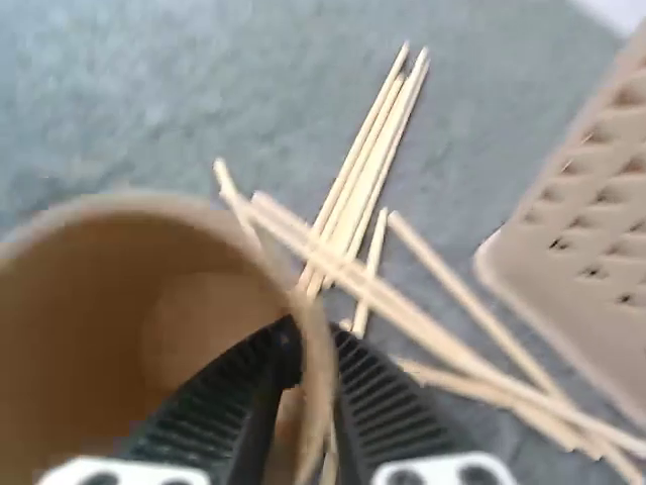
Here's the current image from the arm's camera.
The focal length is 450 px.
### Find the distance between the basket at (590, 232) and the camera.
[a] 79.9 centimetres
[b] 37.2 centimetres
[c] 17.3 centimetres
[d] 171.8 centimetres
c

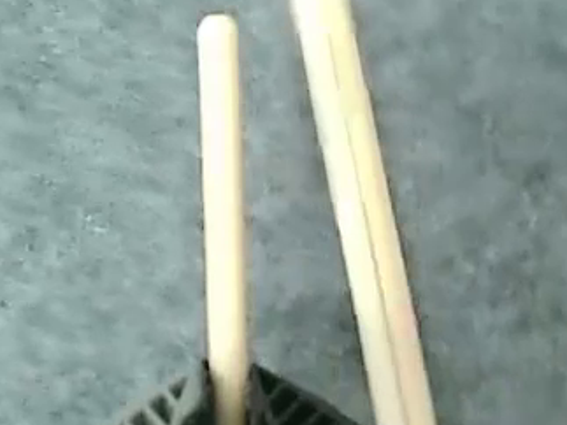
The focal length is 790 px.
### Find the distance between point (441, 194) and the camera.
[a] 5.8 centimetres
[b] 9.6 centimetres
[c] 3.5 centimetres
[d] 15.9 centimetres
d

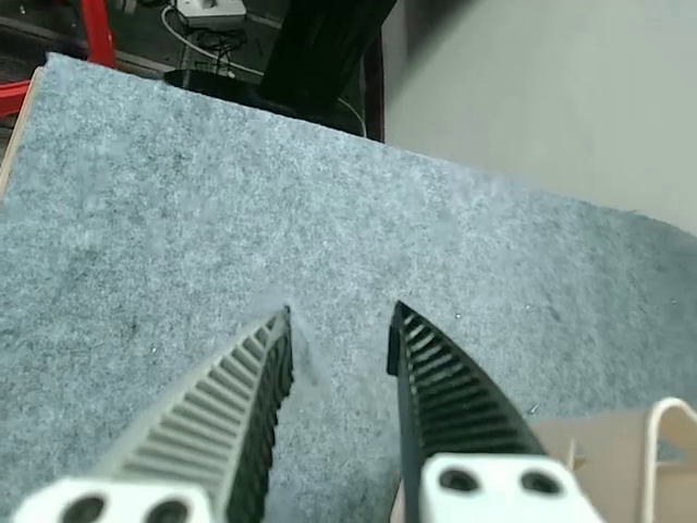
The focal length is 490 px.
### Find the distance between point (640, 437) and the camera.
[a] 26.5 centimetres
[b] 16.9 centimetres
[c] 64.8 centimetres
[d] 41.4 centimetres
b

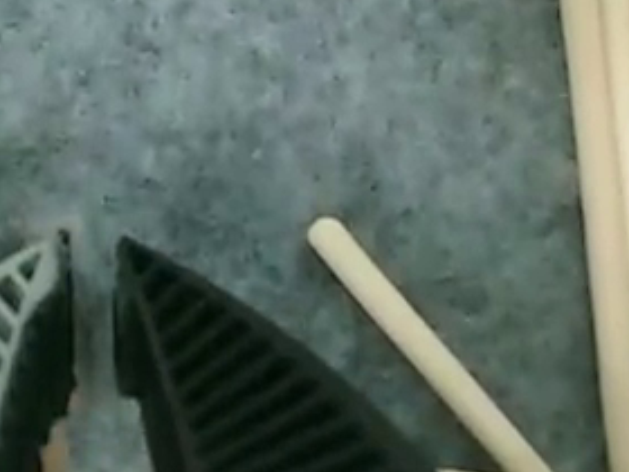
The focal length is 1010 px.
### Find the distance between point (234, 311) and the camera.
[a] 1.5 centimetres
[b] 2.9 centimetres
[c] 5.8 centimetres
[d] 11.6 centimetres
d

